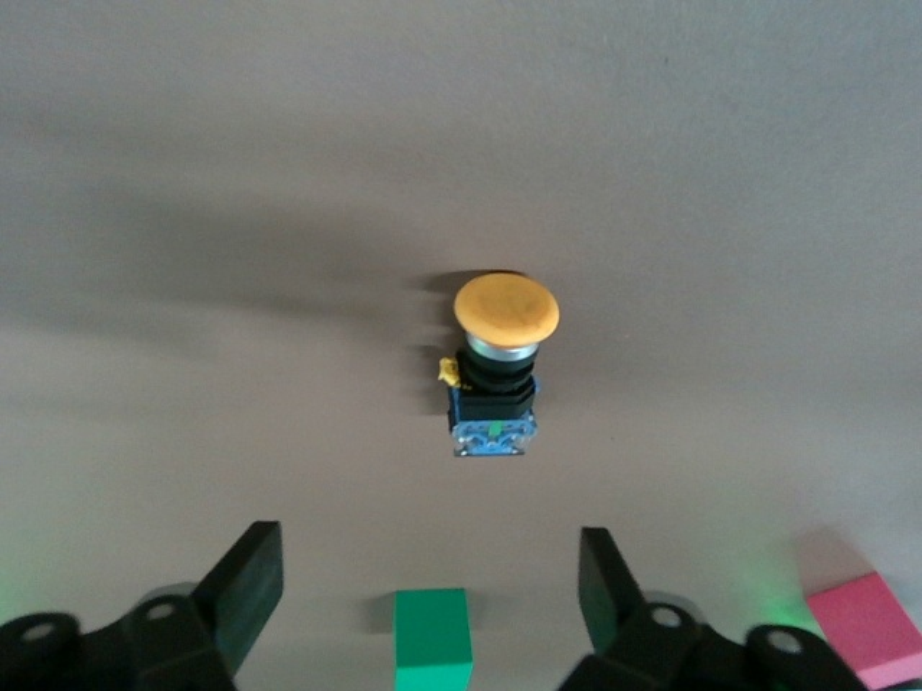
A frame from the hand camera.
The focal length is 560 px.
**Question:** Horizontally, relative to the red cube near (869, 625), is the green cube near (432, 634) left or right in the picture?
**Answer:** left

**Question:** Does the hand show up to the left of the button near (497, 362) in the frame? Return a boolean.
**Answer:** True

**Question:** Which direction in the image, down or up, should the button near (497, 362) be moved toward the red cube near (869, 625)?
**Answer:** down

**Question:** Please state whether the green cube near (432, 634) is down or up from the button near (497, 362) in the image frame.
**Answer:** down

